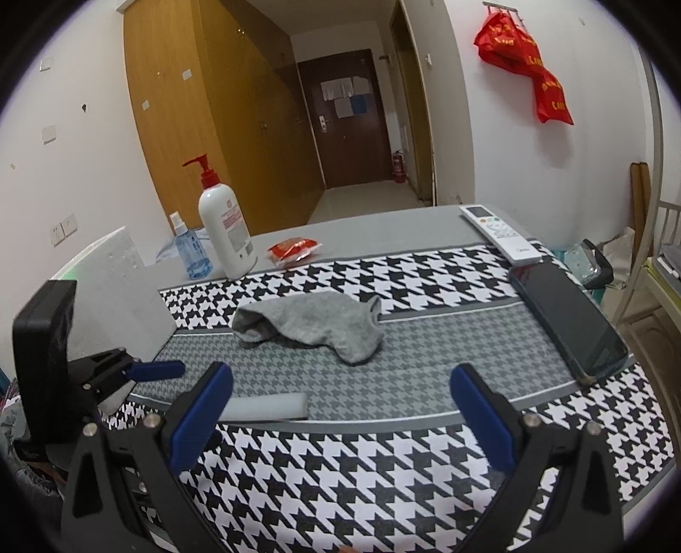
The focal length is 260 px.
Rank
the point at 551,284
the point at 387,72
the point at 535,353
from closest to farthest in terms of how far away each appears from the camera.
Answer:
the point at 535,353, the point at 551,284, the point at 387,72

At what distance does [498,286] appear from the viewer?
0.254 metres

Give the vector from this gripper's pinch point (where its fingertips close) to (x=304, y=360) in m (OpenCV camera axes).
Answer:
(-0.034, 0.028, 0.100)

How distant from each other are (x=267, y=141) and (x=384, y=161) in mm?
2166

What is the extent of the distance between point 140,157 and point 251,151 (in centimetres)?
77.9

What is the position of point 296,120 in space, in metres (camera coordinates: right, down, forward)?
(-0.525, -1.970, 2.540)

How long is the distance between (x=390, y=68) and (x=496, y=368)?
356.1 cm

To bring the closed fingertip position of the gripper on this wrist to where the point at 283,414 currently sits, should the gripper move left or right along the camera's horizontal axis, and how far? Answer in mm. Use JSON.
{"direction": "left", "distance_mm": 45}

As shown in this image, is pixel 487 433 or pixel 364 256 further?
pixel 364 256

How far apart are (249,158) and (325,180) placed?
234.8 cm

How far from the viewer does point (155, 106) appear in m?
0.966

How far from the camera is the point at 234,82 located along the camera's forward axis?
1.216 m

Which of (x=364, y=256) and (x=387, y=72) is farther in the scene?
(x=387, y=72)

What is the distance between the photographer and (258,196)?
1628 millimetres

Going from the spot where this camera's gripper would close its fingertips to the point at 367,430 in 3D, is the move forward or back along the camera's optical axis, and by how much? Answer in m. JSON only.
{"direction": "forward", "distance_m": 0.037}

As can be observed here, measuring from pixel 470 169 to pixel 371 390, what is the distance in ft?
4.164

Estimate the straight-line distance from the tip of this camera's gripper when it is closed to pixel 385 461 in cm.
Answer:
8.3

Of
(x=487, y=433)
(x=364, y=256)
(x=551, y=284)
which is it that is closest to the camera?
(x=487, y=433)

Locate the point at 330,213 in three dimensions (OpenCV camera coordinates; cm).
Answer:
(-12.3, -84.8, 282.1)

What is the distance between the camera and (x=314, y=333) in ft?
0.805

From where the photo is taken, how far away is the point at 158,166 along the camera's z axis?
1.213 metres

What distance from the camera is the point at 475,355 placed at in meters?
0.194

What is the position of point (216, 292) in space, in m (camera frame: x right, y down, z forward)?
(-0.193, 0.004, 0.372)

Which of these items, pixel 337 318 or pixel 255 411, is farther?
pixel 337 318

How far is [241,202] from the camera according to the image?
1.403 m

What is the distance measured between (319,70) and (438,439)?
404.5cm

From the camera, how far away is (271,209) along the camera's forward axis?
1.824 m
